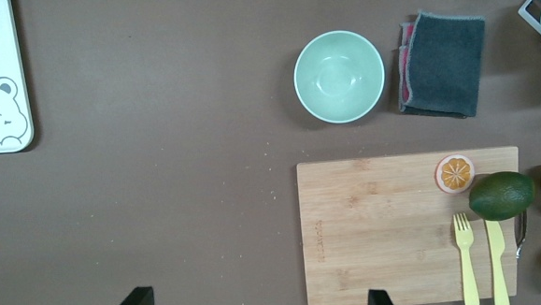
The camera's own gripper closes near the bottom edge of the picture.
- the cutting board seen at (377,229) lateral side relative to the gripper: right
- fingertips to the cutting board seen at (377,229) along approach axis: 37.4 centimetres
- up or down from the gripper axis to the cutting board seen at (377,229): down
